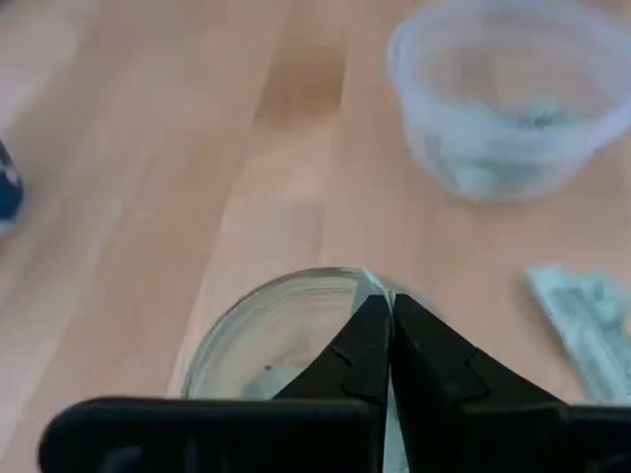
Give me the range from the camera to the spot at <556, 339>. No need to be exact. 0.15 m.
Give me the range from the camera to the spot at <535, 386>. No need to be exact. 0.06 m.
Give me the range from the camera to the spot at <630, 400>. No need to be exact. 0.13 m.
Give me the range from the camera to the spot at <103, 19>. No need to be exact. 0.32 m.
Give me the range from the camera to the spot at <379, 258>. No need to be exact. 0.18 m.
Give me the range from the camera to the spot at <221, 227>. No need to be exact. 0.19 m.
